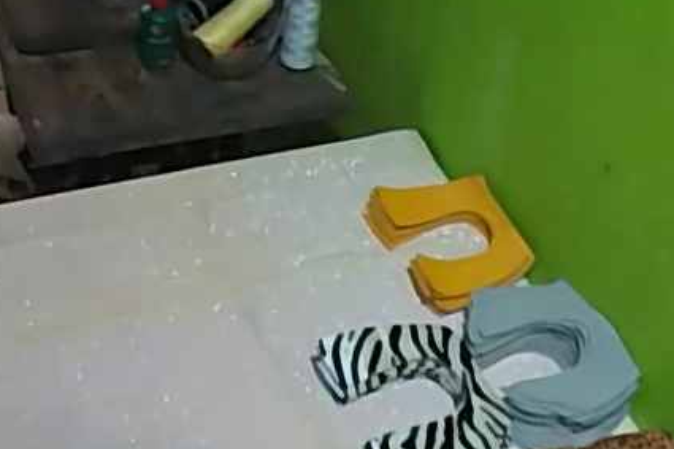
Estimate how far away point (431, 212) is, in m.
0.895
